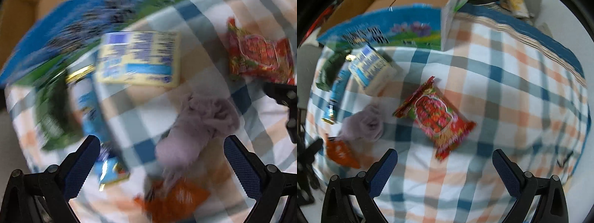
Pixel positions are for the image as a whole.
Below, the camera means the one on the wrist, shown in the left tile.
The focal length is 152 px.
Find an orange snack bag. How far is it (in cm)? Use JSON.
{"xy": [174, 200], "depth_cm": 15.5}
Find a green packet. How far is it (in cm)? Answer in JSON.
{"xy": [55, 114], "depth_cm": 18.1}
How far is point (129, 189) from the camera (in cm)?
18.6
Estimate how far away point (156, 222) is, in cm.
14.7
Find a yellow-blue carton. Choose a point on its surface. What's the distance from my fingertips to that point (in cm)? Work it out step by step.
Where the fingertips would meet: at (160, 130), depth ≈ 13.1 cm
Yellow-blue carton: at (140, 58), depth ≈ 19.1 cm
Forward = object depth − fingertip depth = 19.1 − 13.1 = 6.0 cm
Right of the fingertips ≈ -2.6 cm
Down from the fingertips ≈ -7.7 cm
Straight-line distance = √(forward² + right² + down²) = √(6.0² + (-2.6)² + (-7.7)²) = 10.1 cm
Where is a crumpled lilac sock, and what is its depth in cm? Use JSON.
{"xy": [197, 124], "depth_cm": 16.5}
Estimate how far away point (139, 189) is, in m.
0.184
